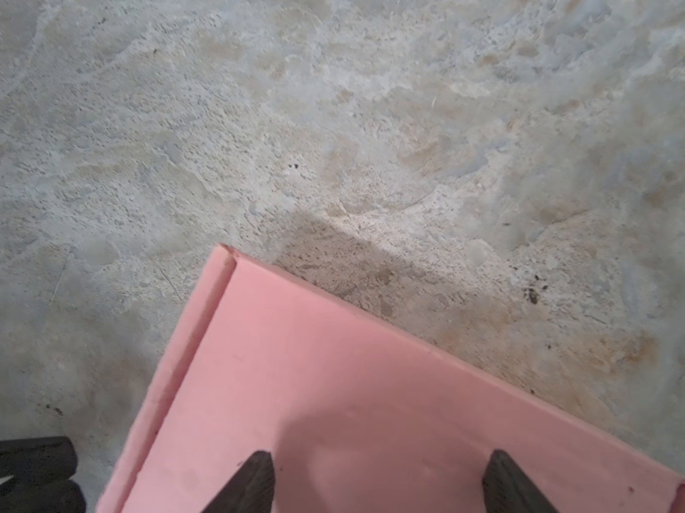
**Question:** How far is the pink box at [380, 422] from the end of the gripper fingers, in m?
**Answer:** approximately 0.013 metres

